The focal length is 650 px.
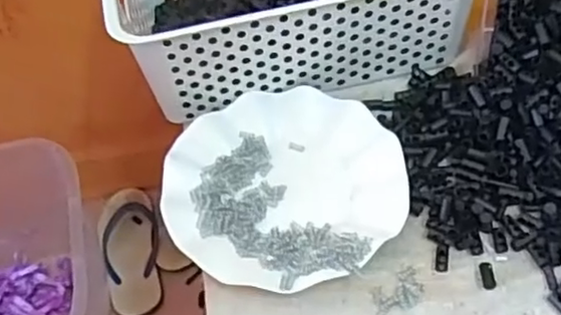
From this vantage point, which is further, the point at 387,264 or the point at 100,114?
the point at 100,114

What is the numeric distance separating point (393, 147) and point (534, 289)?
14.3 centimetres

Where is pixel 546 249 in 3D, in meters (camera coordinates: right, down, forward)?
(0.186, 0.064, 0.455)

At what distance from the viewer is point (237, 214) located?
0.496 meters

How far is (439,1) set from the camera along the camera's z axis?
51.2 cm

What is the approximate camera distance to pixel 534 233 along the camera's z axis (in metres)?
0.465

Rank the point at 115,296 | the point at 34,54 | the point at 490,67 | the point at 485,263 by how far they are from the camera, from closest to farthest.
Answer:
the point at 485,263 → the point at 490,67 → the point at 34,54 → the point at 115,296

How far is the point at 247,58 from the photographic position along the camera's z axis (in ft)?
1.701

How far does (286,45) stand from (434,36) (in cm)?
12.7

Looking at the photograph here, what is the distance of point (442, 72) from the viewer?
560 mm

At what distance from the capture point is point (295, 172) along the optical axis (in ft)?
1.711

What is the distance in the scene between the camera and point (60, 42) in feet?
2.903

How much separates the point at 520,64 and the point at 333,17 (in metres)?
0.147

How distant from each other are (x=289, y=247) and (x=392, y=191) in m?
0.089

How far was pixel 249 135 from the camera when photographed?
54.2cm

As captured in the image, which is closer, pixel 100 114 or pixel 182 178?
pixel 182 178

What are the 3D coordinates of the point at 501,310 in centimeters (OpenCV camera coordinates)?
(14.8, 10.3, 43.8)

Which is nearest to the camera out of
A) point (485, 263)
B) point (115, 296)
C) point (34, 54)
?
point (485, 263)

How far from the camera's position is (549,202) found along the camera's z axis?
0.473 m

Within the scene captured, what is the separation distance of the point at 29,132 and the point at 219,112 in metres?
0.558

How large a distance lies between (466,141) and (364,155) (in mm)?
78

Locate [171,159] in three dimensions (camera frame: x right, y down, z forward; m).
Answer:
(-0.087, 0.001, 0.518)

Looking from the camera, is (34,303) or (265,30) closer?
(265,30)
